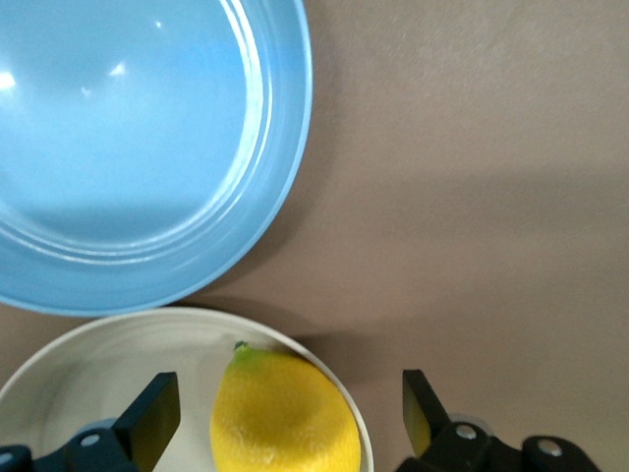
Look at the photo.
- Give the along-axis distance from the fingertip plane to the beige plate near (88, 380). (in cm) Roughly is fine. Return JSON.
- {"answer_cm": 4}
- Determine the vertical component, in the gripper camera image, of the beige plate near (88, 380)'s offset from the gripper's pointing line. (in cm) Roughly is fine. Return JSON. Positive means down.
- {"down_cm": 2}
- Looking at the image, how far left or right of the fingertips is the beige plate near (88, 380), in cm? Roughly is fine. Return JSON. Count left as positive.
- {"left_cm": 11}
- Move the end effector until it points at the lemon near (285, 418) — how far in each direction, sideways and vertical, in cm? Roughly is fine. Return JSON. Count left and down as positive.
- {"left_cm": 0, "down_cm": 2}
- what is distance of the lemon near (285, 418) to the camera
(in cm) Roughly is fine. Return JSON.
- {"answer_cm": 17}
